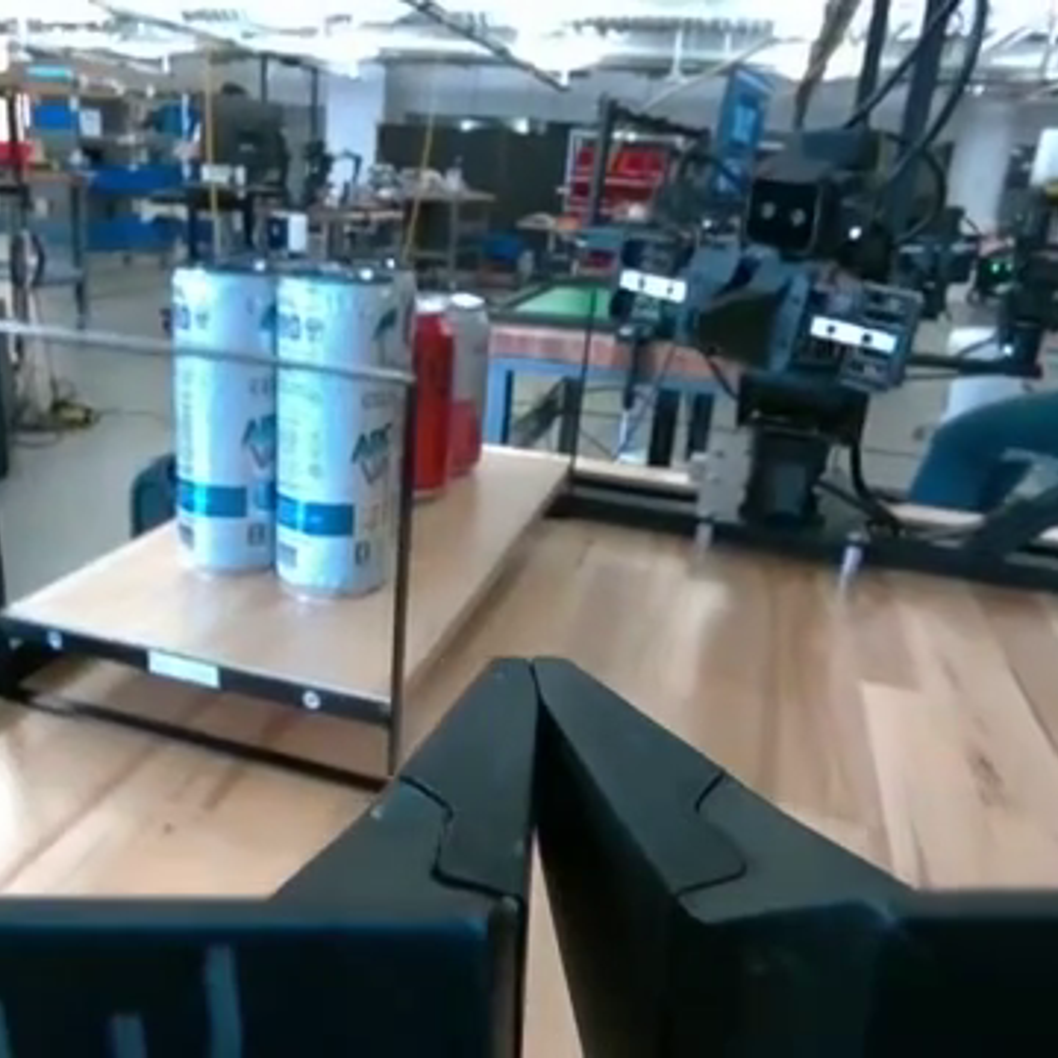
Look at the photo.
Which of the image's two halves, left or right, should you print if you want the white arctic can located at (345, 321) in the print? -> left
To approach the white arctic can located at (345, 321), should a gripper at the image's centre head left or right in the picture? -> left
